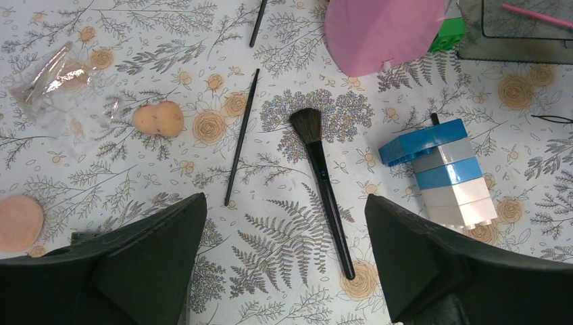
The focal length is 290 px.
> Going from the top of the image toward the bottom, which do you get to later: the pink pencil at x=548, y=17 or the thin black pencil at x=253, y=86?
The thin black pencil.
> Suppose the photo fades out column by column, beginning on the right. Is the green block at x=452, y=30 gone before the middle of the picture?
Yes.
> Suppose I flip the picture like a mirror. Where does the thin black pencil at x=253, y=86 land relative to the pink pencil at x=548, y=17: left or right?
Right.
